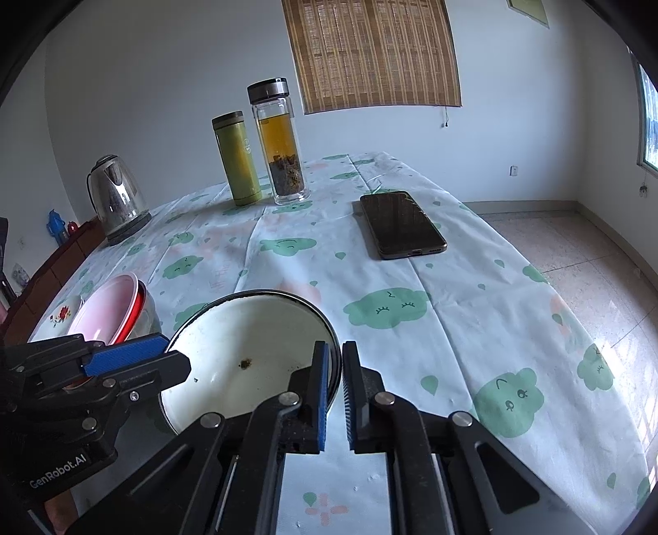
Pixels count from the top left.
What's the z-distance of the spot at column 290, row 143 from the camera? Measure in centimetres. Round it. 36 cm
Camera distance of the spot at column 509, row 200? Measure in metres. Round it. 1.80 m
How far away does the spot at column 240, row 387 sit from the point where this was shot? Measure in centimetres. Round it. 15 cm
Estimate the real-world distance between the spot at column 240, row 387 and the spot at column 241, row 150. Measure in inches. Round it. 16 in
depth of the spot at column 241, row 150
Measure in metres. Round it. 0.40 m
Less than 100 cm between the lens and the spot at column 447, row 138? No
